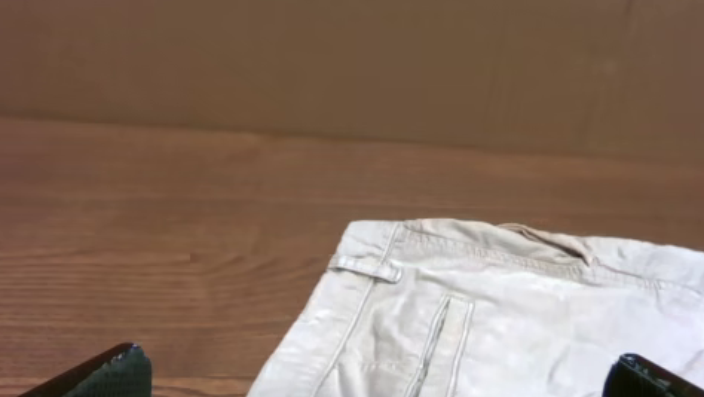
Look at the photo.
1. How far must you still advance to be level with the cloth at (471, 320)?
~18.3 cm
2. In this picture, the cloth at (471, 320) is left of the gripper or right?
right
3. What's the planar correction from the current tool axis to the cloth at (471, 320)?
6.0 cm to the right; 14.0 cm down
